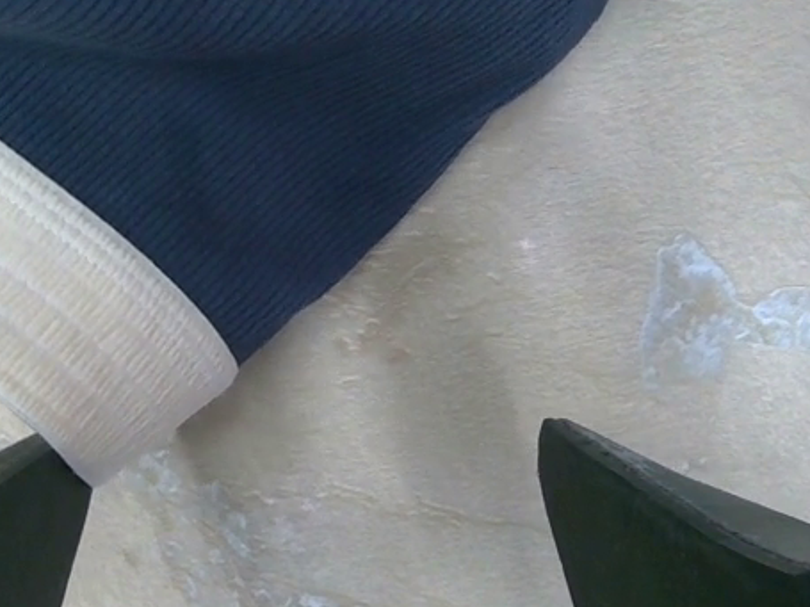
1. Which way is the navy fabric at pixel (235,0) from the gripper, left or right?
left
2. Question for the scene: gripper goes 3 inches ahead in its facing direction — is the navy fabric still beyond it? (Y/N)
N
